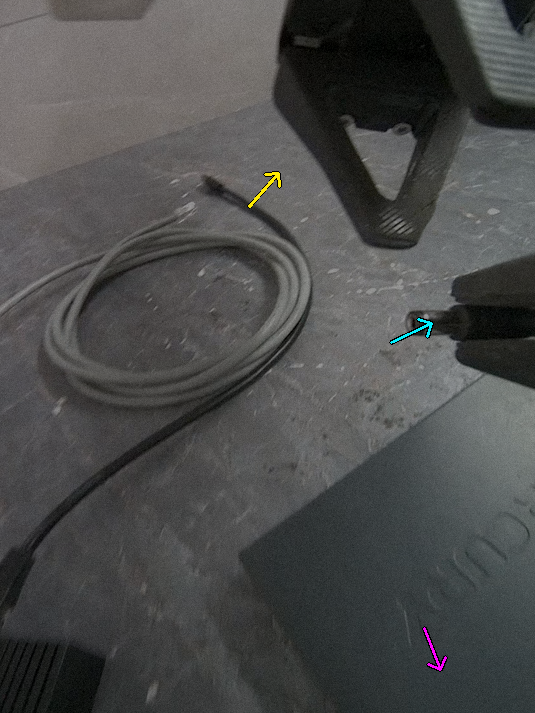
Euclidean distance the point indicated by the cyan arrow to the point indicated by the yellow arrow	423 mm
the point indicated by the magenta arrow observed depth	145 mm
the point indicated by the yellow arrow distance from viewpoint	465 mm
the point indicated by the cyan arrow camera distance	91 mm
